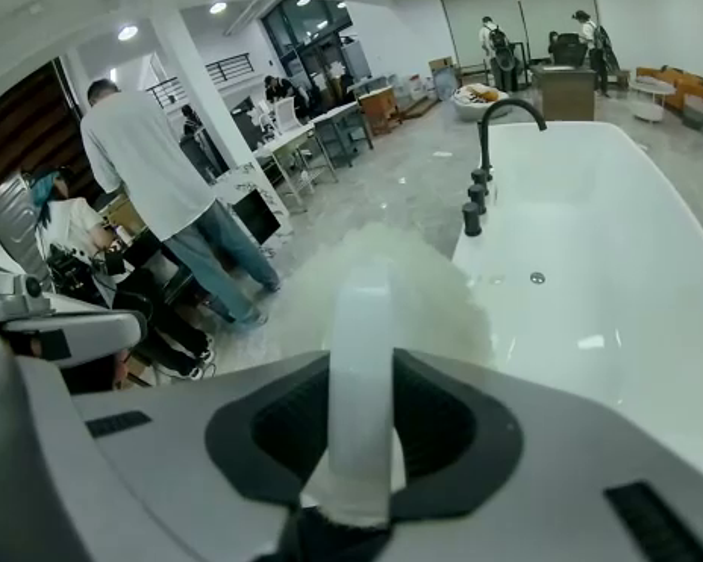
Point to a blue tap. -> No blue tap in view, so I can't say.
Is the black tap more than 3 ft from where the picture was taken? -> No.
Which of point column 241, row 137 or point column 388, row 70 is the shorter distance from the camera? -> I'd say point column 241, row 137.
